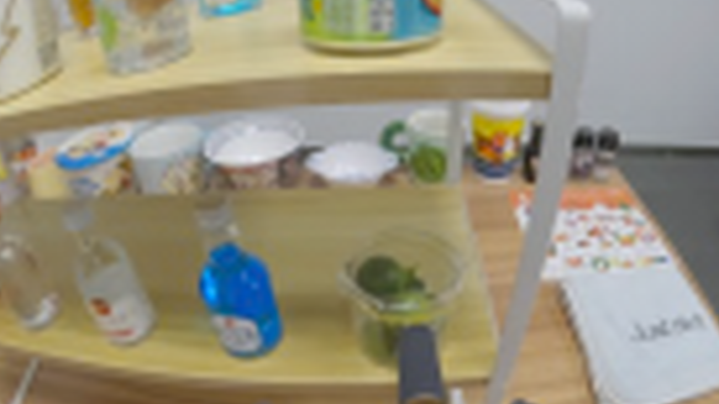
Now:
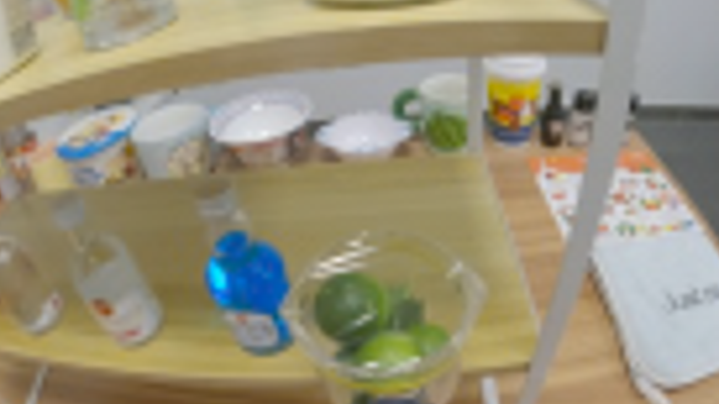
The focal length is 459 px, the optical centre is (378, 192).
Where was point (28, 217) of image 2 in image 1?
[26, 220]
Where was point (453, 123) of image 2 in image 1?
[437, 155]
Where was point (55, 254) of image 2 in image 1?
[53, 256]
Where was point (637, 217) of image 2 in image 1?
[611, 251]
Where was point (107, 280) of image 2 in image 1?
[107, 282]
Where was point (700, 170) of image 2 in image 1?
[685, 209]
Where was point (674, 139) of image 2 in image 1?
[658, 176]
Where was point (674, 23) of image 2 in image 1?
[664, 63]
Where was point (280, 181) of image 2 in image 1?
[272, 201]
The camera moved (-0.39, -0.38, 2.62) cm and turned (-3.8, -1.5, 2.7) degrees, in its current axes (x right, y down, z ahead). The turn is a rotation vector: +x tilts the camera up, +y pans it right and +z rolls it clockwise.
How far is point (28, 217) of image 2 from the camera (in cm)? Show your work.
Same point in image 1: (26, 220)
Lens distortion: too large to triangulate
Estimated depth ≈ 35.6 cm
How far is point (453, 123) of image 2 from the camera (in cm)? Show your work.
Same point in image 1: (437, 155)
Lens distortion: small
Without the rotation = (437, 155) rotated by (3.8, 1.5, -2.7) degrees = (447, 121)
Parallax in x = 447 − 453 = -6 px, too small to triangulate
Estimated depth ≈ 61.3 cm
